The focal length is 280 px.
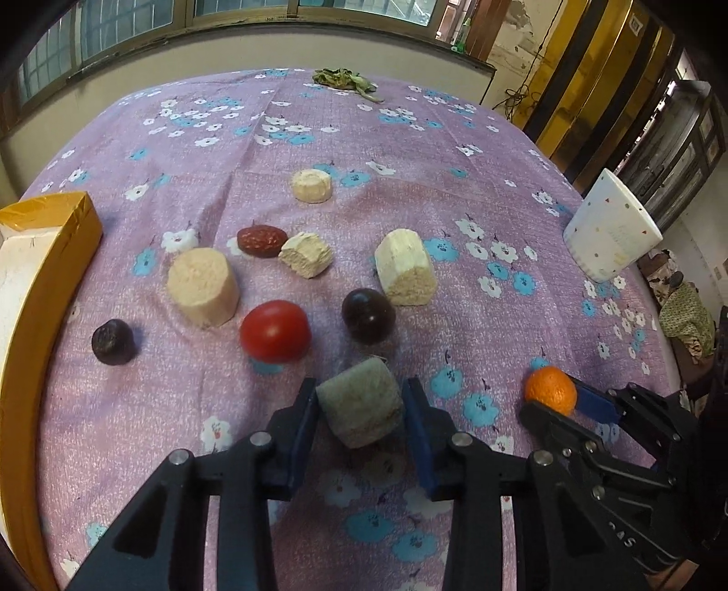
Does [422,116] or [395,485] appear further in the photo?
[422,116]

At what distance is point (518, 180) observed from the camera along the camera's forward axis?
0.294 meters

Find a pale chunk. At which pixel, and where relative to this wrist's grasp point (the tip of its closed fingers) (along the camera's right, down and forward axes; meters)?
(361,411), offset (0.001, 0.002, -0.032)

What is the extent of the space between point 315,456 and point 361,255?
117 millimetres

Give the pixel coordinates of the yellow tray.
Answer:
[54, 254]

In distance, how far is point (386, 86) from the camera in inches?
15.71

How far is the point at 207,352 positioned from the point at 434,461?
0.113m

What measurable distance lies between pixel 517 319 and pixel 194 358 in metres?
0.201

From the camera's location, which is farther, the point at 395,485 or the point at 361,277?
the point at 361,277

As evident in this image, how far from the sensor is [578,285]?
21.4 centimetres

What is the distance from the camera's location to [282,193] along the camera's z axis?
18.8 centimetres

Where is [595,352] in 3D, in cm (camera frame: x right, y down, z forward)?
(20.6, 3.4, 17.8)

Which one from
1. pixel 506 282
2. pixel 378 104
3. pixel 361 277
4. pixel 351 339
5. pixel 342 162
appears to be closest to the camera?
pixel 351 339

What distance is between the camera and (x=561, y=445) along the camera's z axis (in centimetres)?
10.1

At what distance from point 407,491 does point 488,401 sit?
0.067 meters

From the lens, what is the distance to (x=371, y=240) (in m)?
0.179

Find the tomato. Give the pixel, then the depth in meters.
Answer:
(275,330), 0.113 meters

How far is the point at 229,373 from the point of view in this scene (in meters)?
0.121

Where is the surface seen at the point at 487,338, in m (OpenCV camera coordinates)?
(0.080, 0.016, 0.161)

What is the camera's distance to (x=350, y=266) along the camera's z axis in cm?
16.4
